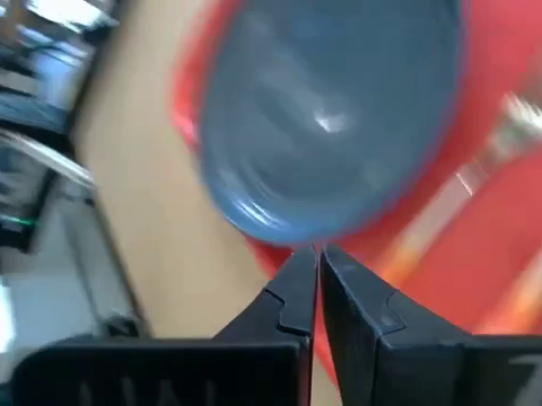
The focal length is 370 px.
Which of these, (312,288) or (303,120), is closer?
(312,288)

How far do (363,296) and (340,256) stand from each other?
0.076 ft

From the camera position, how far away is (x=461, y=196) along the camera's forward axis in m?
0.21

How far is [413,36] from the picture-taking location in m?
0.23

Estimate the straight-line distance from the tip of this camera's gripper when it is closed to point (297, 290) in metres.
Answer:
0.04

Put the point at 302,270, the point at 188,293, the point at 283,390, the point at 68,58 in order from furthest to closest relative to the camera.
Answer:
1. the point at 68,58
2. the point at 188,293
3. the point at 302,270
4. the point at 283,390

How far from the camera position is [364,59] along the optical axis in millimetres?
255

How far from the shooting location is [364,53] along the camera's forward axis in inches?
10.05

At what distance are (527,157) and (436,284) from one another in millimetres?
87

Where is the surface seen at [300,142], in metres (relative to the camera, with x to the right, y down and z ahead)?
(0.024, -0.048, 0.294)

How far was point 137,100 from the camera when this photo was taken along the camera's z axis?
55.2cm

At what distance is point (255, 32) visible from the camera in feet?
1.05

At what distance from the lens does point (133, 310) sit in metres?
0.47

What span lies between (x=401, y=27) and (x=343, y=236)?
0.14m

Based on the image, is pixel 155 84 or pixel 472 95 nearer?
pixel 472 95

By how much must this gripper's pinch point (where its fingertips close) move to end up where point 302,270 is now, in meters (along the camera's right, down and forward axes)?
(-0.010, -0.003, -0.024)

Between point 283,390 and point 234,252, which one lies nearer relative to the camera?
point 283,390

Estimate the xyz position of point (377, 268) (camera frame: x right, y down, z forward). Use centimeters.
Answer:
(7.1, 4.4, 24.3)

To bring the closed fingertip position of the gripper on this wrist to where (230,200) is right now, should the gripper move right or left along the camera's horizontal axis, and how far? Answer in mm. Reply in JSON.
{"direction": "left", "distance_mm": 50}

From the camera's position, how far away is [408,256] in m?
0.23

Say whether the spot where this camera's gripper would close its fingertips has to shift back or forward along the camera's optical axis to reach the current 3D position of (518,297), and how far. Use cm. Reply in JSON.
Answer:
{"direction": "forward", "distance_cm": 7.5}

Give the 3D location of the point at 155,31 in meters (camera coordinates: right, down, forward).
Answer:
(-0.165, -0.247, 0.538)

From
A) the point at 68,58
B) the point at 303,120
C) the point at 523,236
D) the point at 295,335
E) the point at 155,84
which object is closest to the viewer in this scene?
the point at 295,335

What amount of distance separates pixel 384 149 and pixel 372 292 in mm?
178

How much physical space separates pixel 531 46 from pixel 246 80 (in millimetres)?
216

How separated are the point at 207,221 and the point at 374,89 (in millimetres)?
218

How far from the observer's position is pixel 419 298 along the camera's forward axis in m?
0.22
